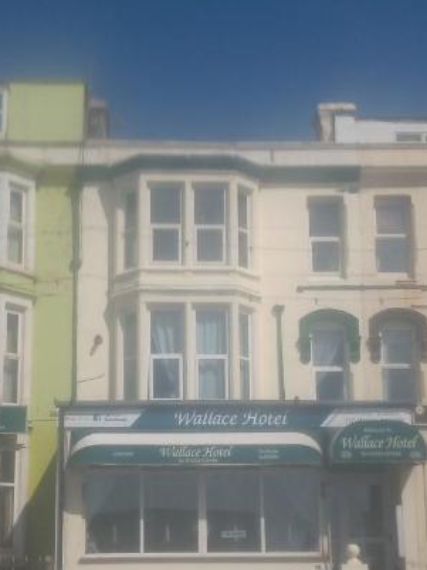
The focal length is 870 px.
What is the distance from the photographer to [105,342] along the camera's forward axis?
20.2 meters

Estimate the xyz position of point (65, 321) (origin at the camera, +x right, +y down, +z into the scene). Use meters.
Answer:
(-3.46, 0.86, 20.37)

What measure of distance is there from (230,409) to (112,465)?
8.64 ft

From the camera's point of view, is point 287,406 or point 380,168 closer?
point 287,406

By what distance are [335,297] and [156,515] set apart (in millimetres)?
6919

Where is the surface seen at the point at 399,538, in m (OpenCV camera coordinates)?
(3.71, 5.07, 17.27)

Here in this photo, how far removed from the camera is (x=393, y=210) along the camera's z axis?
71.9 ft

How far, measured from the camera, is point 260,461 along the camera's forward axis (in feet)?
54.3

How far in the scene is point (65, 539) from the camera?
53.8ft

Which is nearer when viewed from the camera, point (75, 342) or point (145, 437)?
point (145, 437)

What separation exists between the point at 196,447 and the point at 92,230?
671cm

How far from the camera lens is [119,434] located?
16.9 metres

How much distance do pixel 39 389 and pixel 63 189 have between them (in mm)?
4965

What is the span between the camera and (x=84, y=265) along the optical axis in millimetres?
20744

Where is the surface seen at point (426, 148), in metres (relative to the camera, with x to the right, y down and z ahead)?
(5.22, -3.33, 21.99)

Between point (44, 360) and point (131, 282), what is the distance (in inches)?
106

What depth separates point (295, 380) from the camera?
20.2m

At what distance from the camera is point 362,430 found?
17.0 meters

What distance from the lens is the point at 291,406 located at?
57.9ft

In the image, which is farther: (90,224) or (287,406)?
(90,224)

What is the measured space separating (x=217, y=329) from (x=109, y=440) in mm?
4560
